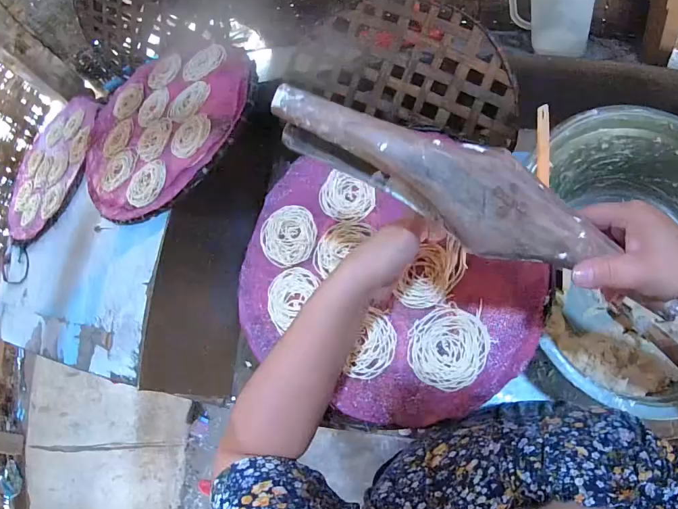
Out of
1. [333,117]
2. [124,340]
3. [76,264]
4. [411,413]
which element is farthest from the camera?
[76,264]

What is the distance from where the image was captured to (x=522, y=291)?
391 millimetres

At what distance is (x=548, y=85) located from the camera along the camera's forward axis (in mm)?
535

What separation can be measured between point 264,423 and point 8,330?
695 mm

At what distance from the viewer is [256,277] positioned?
50.3cm

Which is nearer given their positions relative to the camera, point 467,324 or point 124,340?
point 467,324

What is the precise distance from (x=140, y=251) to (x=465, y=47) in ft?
1.865

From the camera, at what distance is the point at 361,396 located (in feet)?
1.346

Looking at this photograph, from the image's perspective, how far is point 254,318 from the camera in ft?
1.599

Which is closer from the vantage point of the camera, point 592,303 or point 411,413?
point 411,413

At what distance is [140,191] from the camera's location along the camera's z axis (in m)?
0.573

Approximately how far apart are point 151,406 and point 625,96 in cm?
161.3

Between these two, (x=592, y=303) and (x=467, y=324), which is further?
(x=592, y=303)

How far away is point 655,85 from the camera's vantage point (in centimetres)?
47.6

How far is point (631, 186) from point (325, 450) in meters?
1.184

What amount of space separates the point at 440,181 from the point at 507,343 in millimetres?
214

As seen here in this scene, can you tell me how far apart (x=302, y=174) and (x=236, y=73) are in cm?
22.8

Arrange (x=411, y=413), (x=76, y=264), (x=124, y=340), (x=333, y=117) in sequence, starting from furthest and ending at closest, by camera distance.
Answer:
(x=76, y=264), (x=124, y=340), (x=411, y=413), (x=333, y=117)

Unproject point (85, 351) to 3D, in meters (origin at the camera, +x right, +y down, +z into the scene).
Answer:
(-0.392, 0.145, 0.539)

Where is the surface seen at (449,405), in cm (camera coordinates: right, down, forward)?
(10.4, 14.6, 37.1)

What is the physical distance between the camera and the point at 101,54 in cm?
88.8

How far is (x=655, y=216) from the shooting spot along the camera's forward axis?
22.5cm

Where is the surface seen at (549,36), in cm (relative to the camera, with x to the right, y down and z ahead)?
(35.1, -37.9, 57.3)
